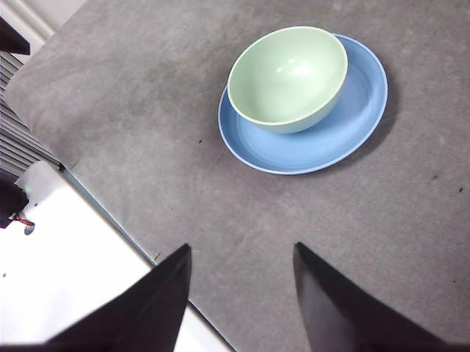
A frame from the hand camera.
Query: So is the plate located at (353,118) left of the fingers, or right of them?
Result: Right.
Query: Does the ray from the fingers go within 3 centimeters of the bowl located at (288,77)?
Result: No.
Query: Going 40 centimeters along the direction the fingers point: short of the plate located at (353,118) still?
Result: No.
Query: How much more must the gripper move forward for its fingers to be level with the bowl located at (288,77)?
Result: 0.332 meters.
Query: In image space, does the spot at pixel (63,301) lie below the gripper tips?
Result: Yes.
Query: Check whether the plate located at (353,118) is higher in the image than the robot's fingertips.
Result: Yes.
